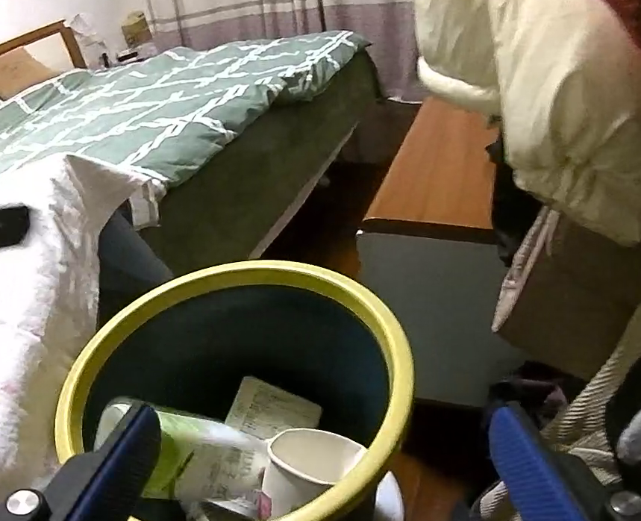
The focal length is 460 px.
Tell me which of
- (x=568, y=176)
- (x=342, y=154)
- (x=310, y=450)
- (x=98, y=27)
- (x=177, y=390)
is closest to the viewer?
(x=568, y=176)

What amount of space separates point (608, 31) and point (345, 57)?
183.5cm

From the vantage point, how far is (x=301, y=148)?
1471mm

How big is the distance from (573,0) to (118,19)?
153.60 inches

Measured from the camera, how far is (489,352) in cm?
68.6

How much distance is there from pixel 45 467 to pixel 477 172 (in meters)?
0.71

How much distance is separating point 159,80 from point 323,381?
6.043ft

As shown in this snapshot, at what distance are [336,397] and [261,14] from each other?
122.08 inches

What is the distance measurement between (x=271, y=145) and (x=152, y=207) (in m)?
0.72

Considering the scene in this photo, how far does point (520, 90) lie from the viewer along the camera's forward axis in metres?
0.20

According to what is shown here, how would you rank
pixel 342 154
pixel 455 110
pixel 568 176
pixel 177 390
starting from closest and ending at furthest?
pixel 568 176
pixel 177 390
pixel 455 110
pixel 342 154

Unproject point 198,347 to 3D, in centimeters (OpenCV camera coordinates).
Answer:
(-10.3, 7.3, 37.2)

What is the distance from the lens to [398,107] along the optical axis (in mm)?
2729

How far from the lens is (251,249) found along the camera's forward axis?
48.54 inches

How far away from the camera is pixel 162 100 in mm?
1473

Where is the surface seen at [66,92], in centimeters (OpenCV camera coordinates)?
(-146.2, -99.0, 223.6)

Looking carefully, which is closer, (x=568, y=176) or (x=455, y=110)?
(x=568, y=176)

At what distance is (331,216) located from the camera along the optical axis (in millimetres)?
1852

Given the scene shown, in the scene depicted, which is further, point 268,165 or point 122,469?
point 268,165

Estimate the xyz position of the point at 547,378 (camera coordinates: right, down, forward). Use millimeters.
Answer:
(365, 186, 654)

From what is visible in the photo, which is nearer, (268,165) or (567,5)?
(567,5)

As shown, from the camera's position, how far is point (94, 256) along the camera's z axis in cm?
46.9

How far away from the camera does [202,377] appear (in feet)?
1.25
